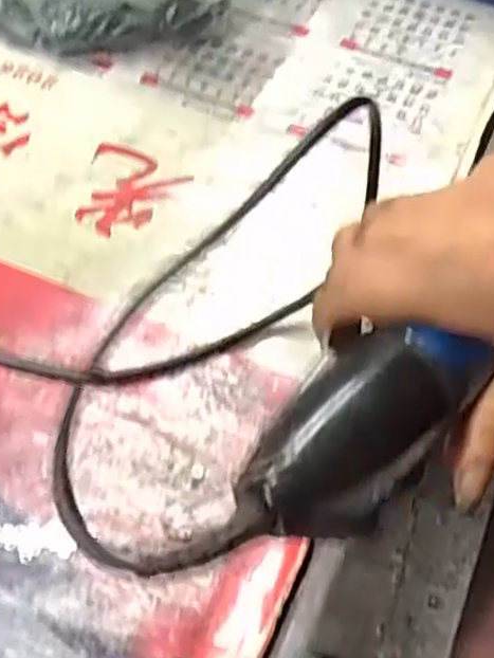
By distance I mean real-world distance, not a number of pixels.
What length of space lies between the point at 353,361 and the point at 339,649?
99 mm

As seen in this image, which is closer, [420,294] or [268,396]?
[420,294]

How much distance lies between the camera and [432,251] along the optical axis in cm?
24.6

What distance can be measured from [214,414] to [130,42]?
0.701ft

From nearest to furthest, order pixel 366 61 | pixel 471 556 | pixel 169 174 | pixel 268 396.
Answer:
1. pixel 471 556
2. pixel 268 396
3. pixel 169 174
4. pixel 366 61

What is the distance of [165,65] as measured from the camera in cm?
42.7

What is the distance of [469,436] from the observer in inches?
10.23

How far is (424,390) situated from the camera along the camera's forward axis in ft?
0.807

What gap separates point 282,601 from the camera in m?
0.282

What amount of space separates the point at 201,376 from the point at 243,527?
0.117 metres

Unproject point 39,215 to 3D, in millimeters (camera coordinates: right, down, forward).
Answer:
(-93, -51, 379)

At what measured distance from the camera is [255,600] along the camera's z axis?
0.924ft

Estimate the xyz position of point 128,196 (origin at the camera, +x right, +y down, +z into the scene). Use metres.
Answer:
(-0.054, -0.061, 0.384)

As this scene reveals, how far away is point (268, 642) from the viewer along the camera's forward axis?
0.276 metres

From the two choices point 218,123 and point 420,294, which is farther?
point 218,123

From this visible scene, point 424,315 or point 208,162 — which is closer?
point 424,315

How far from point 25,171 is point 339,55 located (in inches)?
6.86

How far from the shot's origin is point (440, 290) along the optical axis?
9.55 inches

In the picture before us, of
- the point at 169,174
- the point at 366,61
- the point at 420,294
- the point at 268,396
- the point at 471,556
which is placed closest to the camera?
the point at 420,294

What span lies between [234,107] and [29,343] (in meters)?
0.160

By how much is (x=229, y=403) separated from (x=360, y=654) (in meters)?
0.103

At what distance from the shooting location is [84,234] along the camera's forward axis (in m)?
0.373

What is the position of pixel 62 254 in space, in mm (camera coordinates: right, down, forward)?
(-80, -33, 367)
